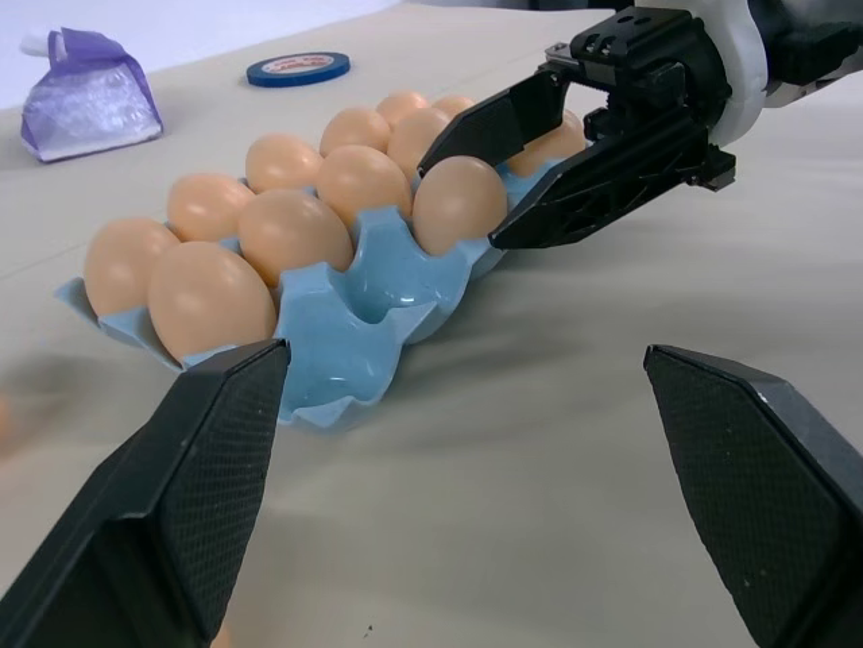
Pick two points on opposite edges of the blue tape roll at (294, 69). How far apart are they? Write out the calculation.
Physical span ≈ 11.9 cm
Endpoints: (246, 75), (350, 64)
Span in pixels = sqrt((350 - 246)^2 + (75 - 64)^2) = 105 px
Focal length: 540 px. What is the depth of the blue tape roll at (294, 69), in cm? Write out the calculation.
Distance = focal length * physical span / span in pixels = 540 * 11.9 / 105 = 61.2 cm
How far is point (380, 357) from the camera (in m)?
0.18
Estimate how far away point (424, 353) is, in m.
0.21
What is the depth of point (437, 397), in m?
0.19
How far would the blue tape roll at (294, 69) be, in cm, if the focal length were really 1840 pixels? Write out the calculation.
Distance = focal length * physical span / span in pixels = 1840 * 11.9 / 105 = 208.5 cm
